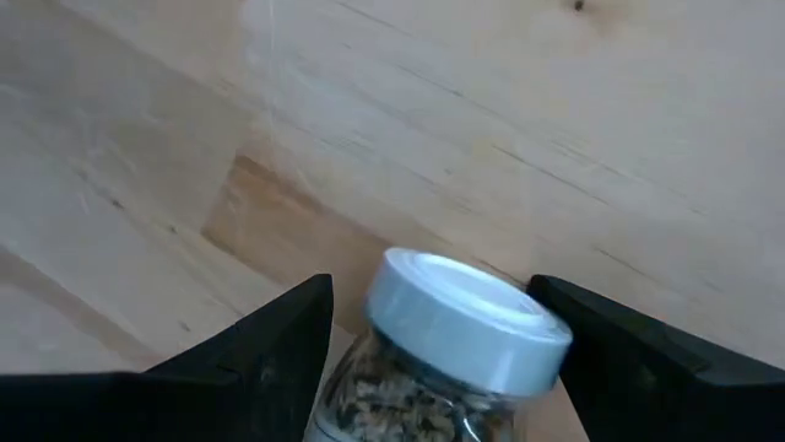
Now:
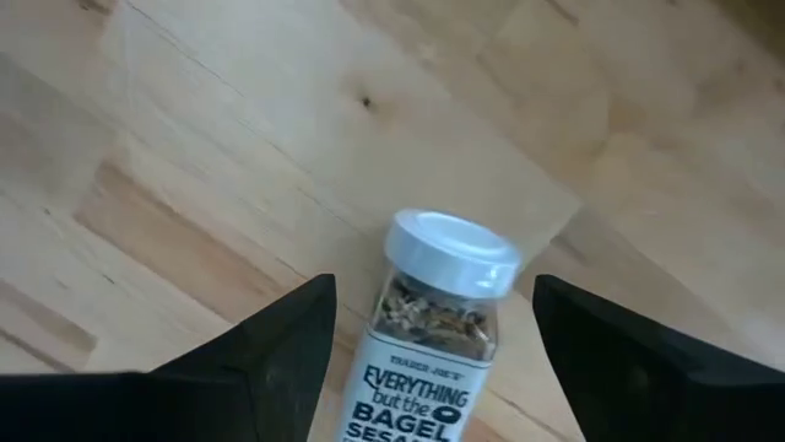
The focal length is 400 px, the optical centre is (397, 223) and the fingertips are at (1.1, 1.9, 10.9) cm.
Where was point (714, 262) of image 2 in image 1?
out of view
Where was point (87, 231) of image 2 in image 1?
[215, 248]
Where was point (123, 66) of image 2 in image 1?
[265, 33]
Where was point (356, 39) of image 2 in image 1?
out of view
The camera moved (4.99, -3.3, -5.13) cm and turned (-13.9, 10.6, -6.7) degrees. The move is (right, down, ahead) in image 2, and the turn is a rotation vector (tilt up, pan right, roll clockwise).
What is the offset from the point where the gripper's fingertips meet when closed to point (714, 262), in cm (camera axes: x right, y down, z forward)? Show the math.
Match in image 1: out of view, so can't triangulate
Depth by eye ≈ 16.3 cm
Right of the camera ≈ 13.1 cm
Down from the camera ≈ 1.6 cm
From the fingertips = (right, down, depth) - fingertips = (13.1, 1.6, 16.3) - (1.1, 1.9, 10.9) = (12.0, -0.3, 5.4) cm
Is that point where the fingertips would close? no
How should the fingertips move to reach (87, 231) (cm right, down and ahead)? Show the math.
Match in image 1: (215, 248)
Lens distortion: small
With the camera's turn undone = (215, 248) rotated by (13.9, -10.6, 6.7) degrees = (115, 118)
Parallax in y = 118 - 231 = -113 px
Pixels from centre = 118 - 223 = -105 px
Depth = (focal length × move down - pixels from centre × move ahead) / parallax = (400 × (-3.3) - (-105) × (-5.13)) / (-113) = (-1320 - 538.65) / (-113) = -1858.65 / (-113) = 16.4 cm
Right of the camera ≈ -12.9 cm
Down from the camera ≈ 0.3 cm
From the fingertips = (right, down, depth) - fingertips = (-12.9, 0.3, 16.4) - (1.1, 1.9, 10.9) = (-14.0, -1.6, 5.5) cm
Is that point where the fingertips would close? no
